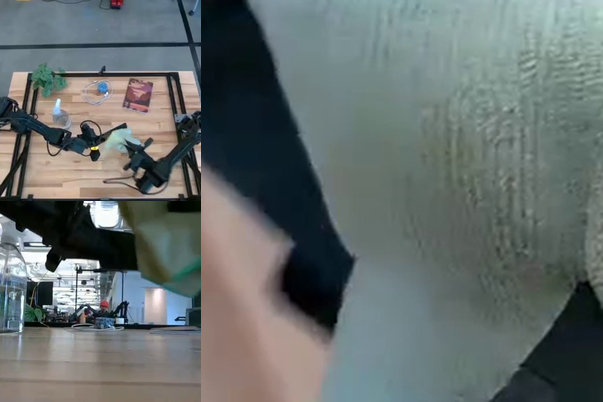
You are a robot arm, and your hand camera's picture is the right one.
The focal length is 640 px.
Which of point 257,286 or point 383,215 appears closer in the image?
point 383,215

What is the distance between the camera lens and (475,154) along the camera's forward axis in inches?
4.04

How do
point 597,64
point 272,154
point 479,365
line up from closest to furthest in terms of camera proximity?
1. point 597,64
2. point 479,365
3. point 272,154

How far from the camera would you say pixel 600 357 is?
0.231 feet

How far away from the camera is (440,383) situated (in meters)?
0.117

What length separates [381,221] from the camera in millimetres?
119

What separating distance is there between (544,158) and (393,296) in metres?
0.042

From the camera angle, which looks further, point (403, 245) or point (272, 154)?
point (272, 154)

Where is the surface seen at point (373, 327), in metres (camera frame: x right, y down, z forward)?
(-0.005, 0.024, 0.124)

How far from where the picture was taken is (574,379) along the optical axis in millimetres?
65

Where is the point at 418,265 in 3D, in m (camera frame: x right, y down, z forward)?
(0.004, 0.011, 0.116)

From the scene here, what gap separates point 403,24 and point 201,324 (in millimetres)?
252

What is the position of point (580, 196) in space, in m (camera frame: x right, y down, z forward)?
(0.028, -0.001, 0.096)

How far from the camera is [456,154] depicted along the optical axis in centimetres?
10.4

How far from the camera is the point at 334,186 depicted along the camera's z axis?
0.406ft

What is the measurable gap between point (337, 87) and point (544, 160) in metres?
0.040

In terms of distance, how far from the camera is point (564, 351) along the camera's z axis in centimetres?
7.3

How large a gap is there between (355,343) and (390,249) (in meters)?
0.021

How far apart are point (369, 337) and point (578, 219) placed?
0.160 ft

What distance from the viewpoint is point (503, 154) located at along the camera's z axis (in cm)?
10.0

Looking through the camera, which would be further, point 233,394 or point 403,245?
point 233,394

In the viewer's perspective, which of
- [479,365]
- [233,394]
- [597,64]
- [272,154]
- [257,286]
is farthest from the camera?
[257,286]
